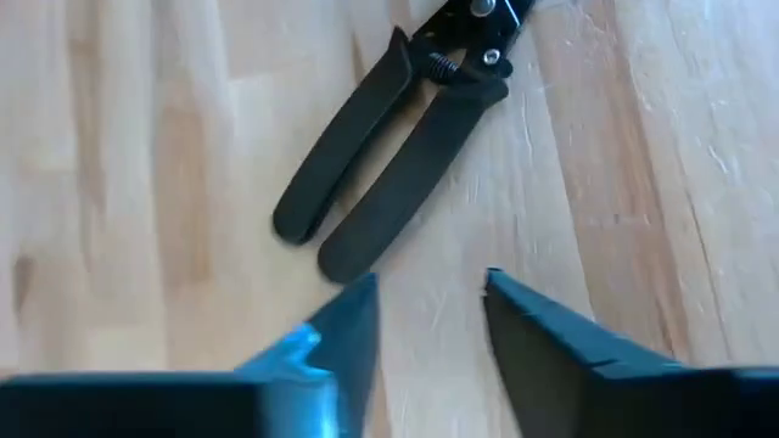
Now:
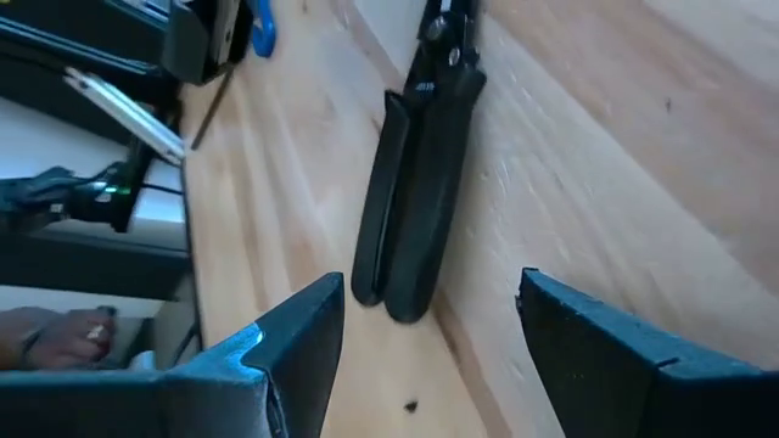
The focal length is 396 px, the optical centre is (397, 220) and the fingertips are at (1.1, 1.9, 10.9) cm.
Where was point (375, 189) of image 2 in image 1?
[339, 135]
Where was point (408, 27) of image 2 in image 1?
out of view
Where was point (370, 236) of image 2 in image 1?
[319, 180]
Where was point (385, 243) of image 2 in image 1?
[332, 191]
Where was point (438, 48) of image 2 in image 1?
[475, 27]
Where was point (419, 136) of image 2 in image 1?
[409, 101]
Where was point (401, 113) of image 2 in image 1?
[406, 69]
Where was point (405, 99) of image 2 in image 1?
[413, 53]
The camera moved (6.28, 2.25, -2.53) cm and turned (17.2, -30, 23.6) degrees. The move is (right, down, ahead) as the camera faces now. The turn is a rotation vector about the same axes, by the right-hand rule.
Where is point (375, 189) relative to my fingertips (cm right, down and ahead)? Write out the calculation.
Same point in image 1: (339, 135)
Lens distortion: small
Without the rotation = (339, 135) rotated by (-17.2, 30, -23.6) degrees = (543, 240)
Parallax in x = 543 - 375 = 168 px
Pixels from centre = 543 - 397 = 146 px
Depth = (focal length * move right - pixels from centre * move ahead) / parallax = (396 * 6.28 - 146 * (-2.53)) / 168 = (2486.88 - (-369.38)) / 168 = 2856.26 / 168 = 17.0 cm
Right of the camera = (x - centre x) * depth / focal length = (375 - 397) * 17.0 / 396 = -0.9 cm
Down from the camera = (y - centre y) * depth / focal length = (189 - 220) * 17.0 / 396 = -1.3 cm
Offset = (right, down, depth) - fingertips = (-0.9, -1.3, 17.0) - (1.1, 1.9, 10.9) = (-2.0, -3.2, 6.1) cm
Between the fingers? no
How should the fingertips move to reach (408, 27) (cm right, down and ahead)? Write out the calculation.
Same point in image 1: out of view, so can't triangulate
Depth by eye ≈ 18.6 cm
Right of the camera = (x - centre x) * depth / focal length = (408 - 397) * 18.6 / 396 = 0.5 cm
Down from the camera = (y - centre y) * depth / focal length = (27 - 220) * 18.6 / 396 = -9.1 cm
Offset = (right, down, depth) - fingertips = (0.5, -9.1, 18.6) - (1.1, 1.9, 10.9) = (-0.6, -11.0, 7.7) cm
Between the fingers? no
